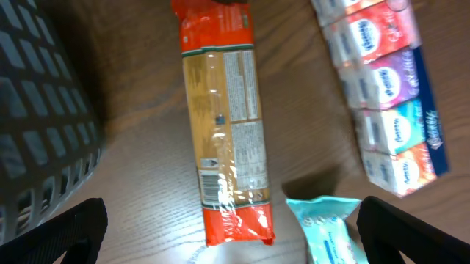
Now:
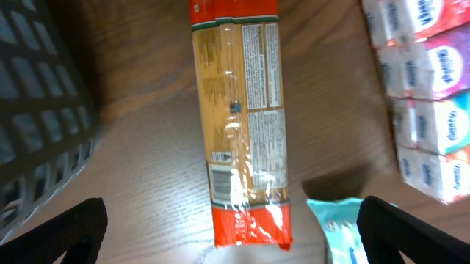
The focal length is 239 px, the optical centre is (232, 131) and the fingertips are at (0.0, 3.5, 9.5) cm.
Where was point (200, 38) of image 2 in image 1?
[189, 63]
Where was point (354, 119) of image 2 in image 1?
[323, 128]
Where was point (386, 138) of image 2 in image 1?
[352, 144]
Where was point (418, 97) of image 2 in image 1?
[371, 108]
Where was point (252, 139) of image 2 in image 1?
[235, 147]
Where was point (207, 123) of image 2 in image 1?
[196, 134]
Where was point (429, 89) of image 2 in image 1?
[377, 101]
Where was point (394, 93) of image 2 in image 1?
[354, 105]
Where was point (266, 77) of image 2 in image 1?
[245, 94]
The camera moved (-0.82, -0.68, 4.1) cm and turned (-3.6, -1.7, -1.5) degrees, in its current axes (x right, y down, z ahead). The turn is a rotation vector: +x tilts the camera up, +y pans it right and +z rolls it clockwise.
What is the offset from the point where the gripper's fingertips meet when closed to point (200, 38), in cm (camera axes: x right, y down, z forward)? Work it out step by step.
Same point in image 1: (189, 63)
Lens distortion: small
With the camera's turn undone = (189, 63) rotated by (3.6, 1.7, 1.5) degrees = (198, 46)
Disparity in y = 46 − 38 = 8 px, too small to triangulate
Depth ≈ 21.8 cm
Right of the camera = (x − centre x) × depth / focal length = (200 − 232) × 21.8 / 239 = -2.9 cm
Down from the camera = (y − centre y) × depth / focal length = (38 − 131) × 21.8 / 239 = -8.5 cm
Offset = (right, down, depth) − fingertips = (-2.9, -8.5, 21.8) − (0.0, 3.5, 9.5) = (-2.9, -12.0, 12.3) cm
Between the fingers? no
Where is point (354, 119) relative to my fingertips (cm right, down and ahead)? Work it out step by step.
Same point in image 1: (323, 128)
Lens distortion: small
With the camera's turn undone = (323, 128) rotated by (3.6, 1.7, 1.5) degrees = (332, 115)
Disparity in x = 332 − 354 = -22 px
Pixels from centre = 332 − 232 = 100 px
Depth = (focal length × move right − pixels from centre × move ahead) / disparity = (239 × (-0.82) − 100 × 4.1) / (-22) = (-195.98 − 410) / (-22) = -605.98 / (-22) = 27.5 cm
Right of the camera = (x − centre x) × depth / focal length = (354 − 232) × 27.5 / 239 = 14.0 cm
Down from the camera = (y − centre y) × depth / focal length = (119 − 131) × 27.5 / 239 = -1.4 cm
Offset = (right, down, depth) − fingertips = (14.0, -1.4, 27.5) − (0.0, 3.5, 9.5) = (14.0, -4.9, 18.0) cm
Between the fingers? no
